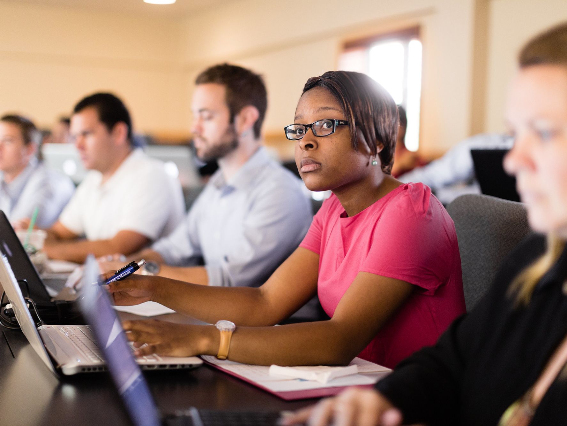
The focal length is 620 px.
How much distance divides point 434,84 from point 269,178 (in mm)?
3643

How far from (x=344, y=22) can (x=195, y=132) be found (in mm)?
4365

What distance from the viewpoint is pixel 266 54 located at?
7506mm

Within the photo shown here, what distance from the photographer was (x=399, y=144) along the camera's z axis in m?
3.11

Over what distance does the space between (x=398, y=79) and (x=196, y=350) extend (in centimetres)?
515

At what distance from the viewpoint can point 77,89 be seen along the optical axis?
8650 millimetres

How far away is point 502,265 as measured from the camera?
2.73 ft

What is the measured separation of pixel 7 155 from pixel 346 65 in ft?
12.8

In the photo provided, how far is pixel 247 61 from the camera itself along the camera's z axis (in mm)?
7861

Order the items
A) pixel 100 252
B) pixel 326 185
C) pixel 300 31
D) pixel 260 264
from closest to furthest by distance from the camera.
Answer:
pixel 326 185, pixel 260 264, pixel 100 252, pixel 300 31

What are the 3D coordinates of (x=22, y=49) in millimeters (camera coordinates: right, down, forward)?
(-3453, -2159, 8156)

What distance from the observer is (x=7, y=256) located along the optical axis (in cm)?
141

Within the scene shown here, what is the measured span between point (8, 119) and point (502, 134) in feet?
9.82

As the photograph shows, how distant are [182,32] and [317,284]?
841 centimetres

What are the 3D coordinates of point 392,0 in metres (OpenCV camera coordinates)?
(0.99, -1.92, 5.64)

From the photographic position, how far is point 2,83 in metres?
8.03

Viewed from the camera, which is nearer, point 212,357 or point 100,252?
point 212,357

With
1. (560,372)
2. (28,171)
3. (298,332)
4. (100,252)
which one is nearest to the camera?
(560,372)

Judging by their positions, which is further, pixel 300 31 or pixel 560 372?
pixel 300 31

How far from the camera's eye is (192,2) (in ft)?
25.8

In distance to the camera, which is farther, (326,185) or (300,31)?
(300,31)

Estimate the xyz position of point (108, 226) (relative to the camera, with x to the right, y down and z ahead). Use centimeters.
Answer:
(-77, 6, 273)

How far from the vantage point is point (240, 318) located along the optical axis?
1342 mm
